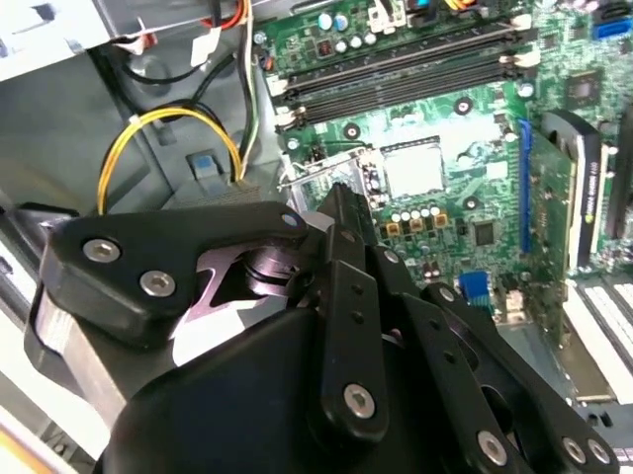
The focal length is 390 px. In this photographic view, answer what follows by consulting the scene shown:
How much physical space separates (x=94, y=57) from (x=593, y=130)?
306 millimetres

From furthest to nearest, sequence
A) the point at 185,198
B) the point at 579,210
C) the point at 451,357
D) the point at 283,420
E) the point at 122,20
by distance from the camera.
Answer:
the point at 185,198 > the point at 579,210 > the point at 122,20 > the point at 451,357 > the point at 283,420

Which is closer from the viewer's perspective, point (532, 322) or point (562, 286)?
point (562, 286)

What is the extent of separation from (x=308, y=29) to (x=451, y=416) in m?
0.236

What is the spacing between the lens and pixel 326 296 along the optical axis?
0.290 feet

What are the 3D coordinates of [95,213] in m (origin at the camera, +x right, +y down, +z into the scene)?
(-0.134, -0.013, 0.237)

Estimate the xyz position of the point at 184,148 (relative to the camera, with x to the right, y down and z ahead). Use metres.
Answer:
(-0.103, -0.068, 0.306)

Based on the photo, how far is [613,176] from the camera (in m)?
0.264

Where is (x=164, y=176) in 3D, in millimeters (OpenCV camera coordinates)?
(-125, -48, 322)

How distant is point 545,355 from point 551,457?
0.236 metres

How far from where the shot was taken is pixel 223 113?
287 millimetres

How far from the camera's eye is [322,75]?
23.0 cm

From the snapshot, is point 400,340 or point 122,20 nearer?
point 400,340

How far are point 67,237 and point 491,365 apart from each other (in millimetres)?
101

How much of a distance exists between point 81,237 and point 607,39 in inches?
11.36

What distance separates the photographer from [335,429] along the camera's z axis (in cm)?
5.9

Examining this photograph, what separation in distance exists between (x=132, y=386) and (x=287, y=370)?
0.086 feet

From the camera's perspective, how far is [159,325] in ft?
0.226

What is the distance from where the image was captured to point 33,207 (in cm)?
16.7

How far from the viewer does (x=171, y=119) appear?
0.961 ft

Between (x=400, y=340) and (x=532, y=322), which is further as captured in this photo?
(x=532, y=322)

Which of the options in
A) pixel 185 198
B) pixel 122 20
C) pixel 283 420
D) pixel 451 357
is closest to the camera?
pixel 283 420

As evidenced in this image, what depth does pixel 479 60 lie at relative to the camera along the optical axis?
0.238 metres
